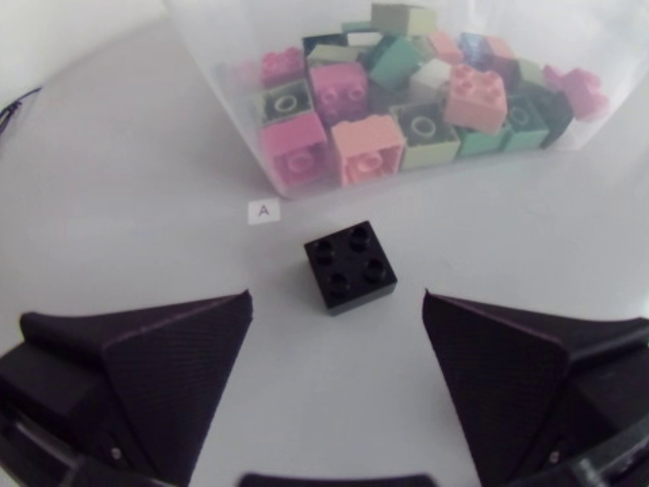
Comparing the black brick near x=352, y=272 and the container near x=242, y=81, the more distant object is the black brick.
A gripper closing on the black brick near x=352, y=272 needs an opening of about 0.032 m.
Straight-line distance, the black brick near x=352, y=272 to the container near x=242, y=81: 0.085 m.
